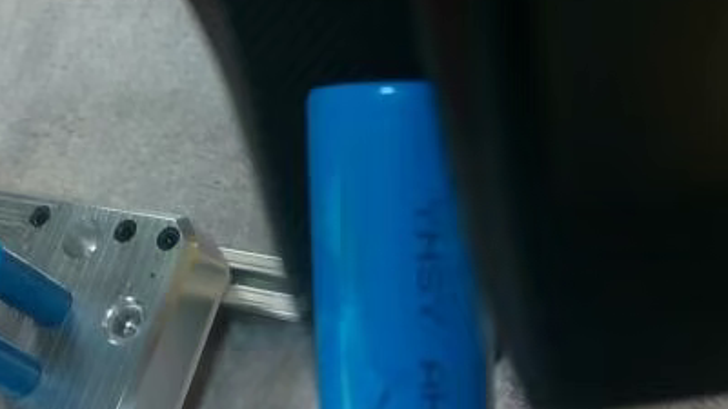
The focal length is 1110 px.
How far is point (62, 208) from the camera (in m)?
0.461
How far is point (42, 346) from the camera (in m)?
0.433
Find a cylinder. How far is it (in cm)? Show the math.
Location: (403, 368)
Edge pixels: (318, 367), (485, 359)
Size in the image = √((485 − 318)² + (367 − 359)²) = 167 px
True size ≈ 1.3 cm
Distance = focal length × true size ÷ size in the image = 1110 × 1.3 ÷ 167 = 8.6 cm
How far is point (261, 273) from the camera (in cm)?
45.2
